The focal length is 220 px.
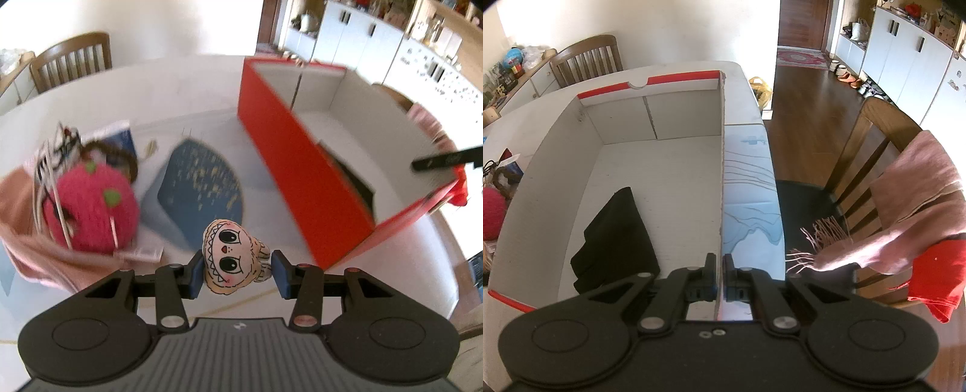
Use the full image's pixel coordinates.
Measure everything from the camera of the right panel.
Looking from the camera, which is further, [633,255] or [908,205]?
[908,205]

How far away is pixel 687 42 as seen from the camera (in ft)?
3.248

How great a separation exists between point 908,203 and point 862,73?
2.300 m

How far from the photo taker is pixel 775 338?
0.050m

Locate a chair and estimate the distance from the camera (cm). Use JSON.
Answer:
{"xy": [853, 142], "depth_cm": 50.1}

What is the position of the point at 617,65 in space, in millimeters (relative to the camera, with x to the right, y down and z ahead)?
(-566, -750, 955)

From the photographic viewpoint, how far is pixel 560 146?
0.219m

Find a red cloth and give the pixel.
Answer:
(939, 274)

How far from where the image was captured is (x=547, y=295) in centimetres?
17.5

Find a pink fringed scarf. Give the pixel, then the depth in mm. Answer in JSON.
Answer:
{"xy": [912, 217], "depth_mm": 303}

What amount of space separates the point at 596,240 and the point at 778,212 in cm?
21.2

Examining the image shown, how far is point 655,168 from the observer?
29.9 cm

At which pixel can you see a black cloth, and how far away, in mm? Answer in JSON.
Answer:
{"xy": [616, 238], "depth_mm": 229}

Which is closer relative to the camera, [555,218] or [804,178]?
[555,218]

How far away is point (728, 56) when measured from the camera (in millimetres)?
1082

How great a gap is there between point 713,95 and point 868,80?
2401mm

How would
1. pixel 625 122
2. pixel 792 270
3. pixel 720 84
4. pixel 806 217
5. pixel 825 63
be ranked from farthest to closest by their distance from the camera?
pixel 825 63 > pixel 806 217 > pixel 792 270 > pixel 625 122 > pixel 720 84

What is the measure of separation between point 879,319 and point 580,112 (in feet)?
1.188

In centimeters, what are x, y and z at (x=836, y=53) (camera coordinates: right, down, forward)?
(143.7, -190.6, 209.5)

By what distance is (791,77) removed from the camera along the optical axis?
1.880 metres

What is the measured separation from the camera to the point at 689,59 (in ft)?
3.558
